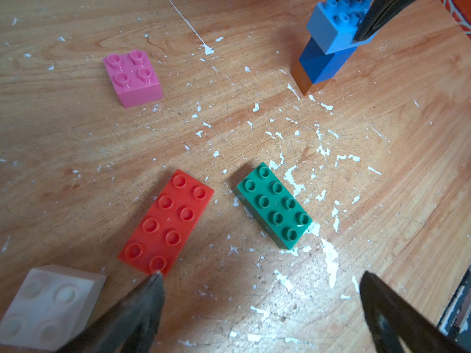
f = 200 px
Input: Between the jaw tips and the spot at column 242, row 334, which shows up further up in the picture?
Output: The jaw tips
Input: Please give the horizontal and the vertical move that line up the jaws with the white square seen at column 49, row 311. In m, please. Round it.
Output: Left: 0.11m and down: 0.02m
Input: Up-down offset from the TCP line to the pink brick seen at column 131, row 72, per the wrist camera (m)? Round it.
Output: Up: 0.08m
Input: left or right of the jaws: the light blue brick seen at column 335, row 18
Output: Right
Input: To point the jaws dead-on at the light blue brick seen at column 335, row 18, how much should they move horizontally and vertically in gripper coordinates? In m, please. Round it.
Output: Right: 0.06m and up: 0.12m
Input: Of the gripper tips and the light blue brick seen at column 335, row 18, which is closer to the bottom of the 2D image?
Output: The gripper tips
